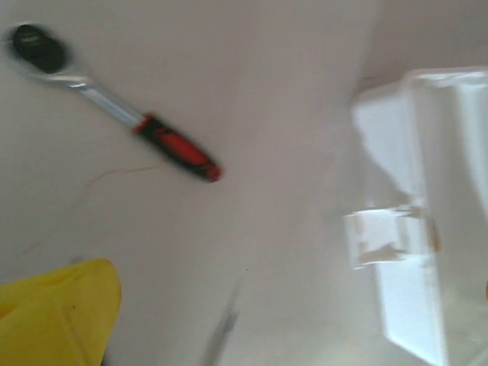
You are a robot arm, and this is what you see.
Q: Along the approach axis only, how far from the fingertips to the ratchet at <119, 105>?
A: 155 mm
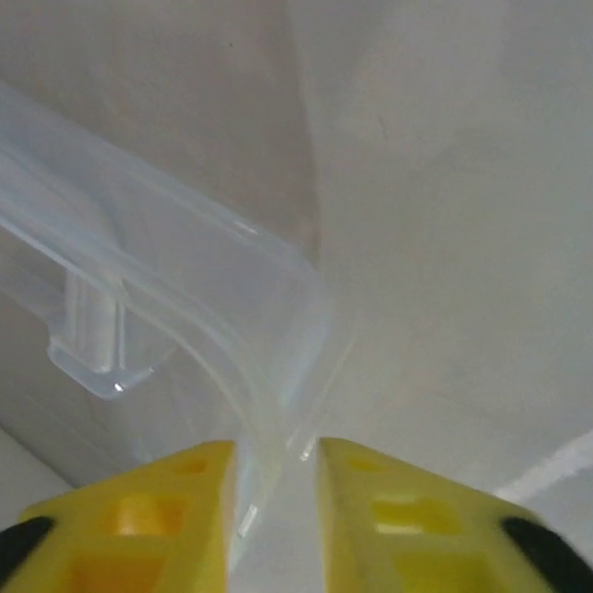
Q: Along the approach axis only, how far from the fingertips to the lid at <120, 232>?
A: 67 mm
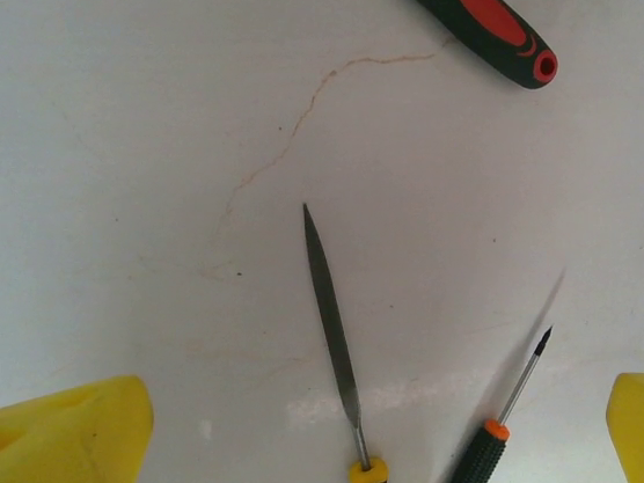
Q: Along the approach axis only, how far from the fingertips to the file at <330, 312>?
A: 79 mm
